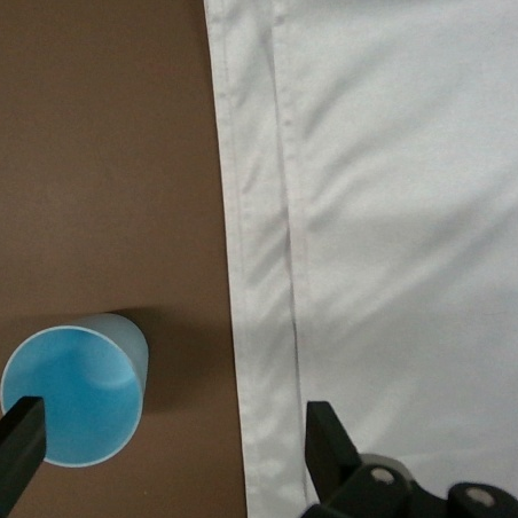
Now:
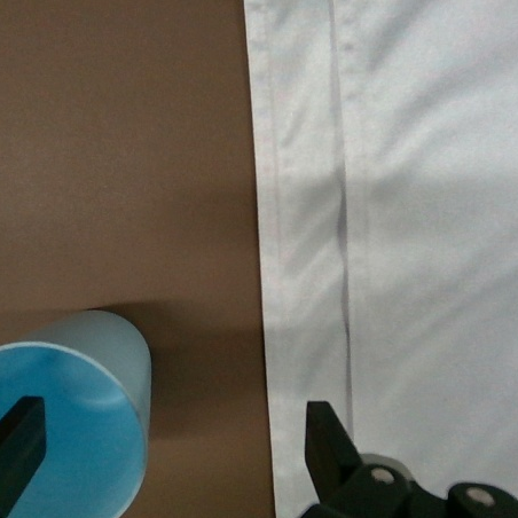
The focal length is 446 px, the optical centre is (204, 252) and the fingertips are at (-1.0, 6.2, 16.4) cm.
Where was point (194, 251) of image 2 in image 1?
[180, 269]
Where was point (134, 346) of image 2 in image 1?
[135, 340]
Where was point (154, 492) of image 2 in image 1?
[147, 454]
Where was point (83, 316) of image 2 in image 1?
[97, 316]
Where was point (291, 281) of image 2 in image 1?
[252, 291]
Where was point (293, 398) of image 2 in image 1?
[256, 380]
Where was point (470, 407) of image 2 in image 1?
[391, 386]
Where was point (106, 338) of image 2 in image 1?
[114, 329]
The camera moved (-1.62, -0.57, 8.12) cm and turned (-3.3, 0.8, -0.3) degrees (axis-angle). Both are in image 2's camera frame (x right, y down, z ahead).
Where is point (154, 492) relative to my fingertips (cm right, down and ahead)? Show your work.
In image 1: (147, 454)
Lens distortion: small
With the camera's turn undone = (147, 454) rotated by (3.3, -0.8, 0.3) degrees = (141, 424)
Parallax in y = 424 - 492 = -68 px
Pixels from centre = 424 - 252 = 172 px
Depth = (focal length × move down - pixels from centre × move ahead) / parallax = (446 × (-0.57) - 172 × 8.12) / (-68) = (-254.22 - 1396.64) / (-68) = -1650.86 / (-68) = 24.3 cm
Right of the camera = (x - centre x) × depth / focal length = (154 - 204) × 24.3 / 446 = -2.7 cm
Down from the camera = (y - centre y) × depth / focal length = (492 - 252) × 24.3 / 446 = 13.1 cm
From the fingertips = (right, down, depth) - fingertips = (-2.7, 13.1, 24.3) - (-1.0, 6.2, 16.4) = (-1.7, 6.9, 7.9) cm
Would the fingertips close on that exact spot? no
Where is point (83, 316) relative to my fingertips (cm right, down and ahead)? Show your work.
In image 1: (97, 316)
Lens distortion: small
With the camera's turn undone = (97, 316) rotated by (3.3, -0.8, 0.3) degrees = (91, 290)
Parallax in y = 290 - 316 = -26 px
Pixels from centre = 290 - 252 = 38 px
Depth = (focal length × move down - pixels from centre × move ahead) / parallax = (446 × (-0.57) - 38 × 8.12) / (-26) = (-254.22 - 308.56) / (-26) = -562.78 / (-26) = 21.6 cm
Right of the camera = (x - centre x) × depth / focal length = (83 - 204) × 21.6 / 446 = -5.9 cm
Down from the camera = (y - centre y) × depth / focal length = (316 - 252) × 21.6 / 446 = 3.1 cm
From the fingertips = (right, down, depth) - fingertips = (-5.9, 3.1, 21.6) - (-1.0, 6.2, 16.4) = (-4.9, -3.1, 5.2) cm
Would the fingertips close on that exact spot? no
